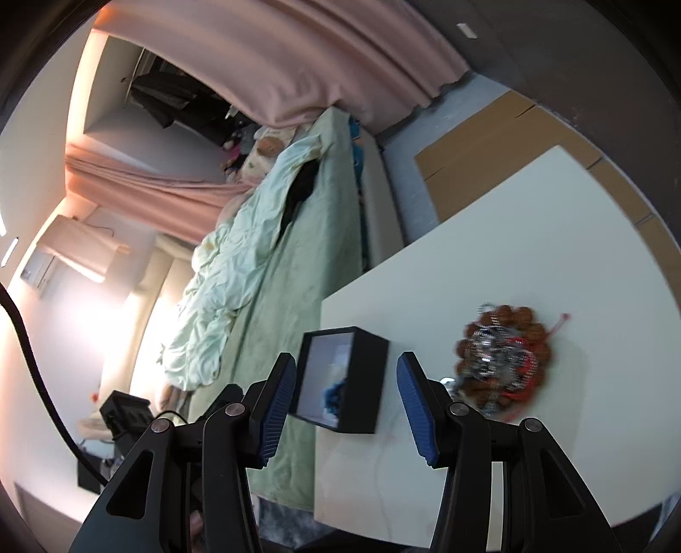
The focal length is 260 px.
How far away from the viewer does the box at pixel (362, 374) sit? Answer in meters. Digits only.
0.270
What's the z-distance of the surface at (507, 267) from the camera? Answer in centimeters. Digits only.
22.0
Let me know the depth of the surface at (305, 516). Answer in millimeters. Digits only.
279
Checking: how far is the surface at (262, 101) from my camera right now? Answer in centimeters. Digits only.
116.6
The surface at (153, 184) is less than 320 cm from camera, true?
Yes.
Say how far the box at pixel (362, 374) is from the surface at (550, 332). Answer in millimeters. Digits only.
191
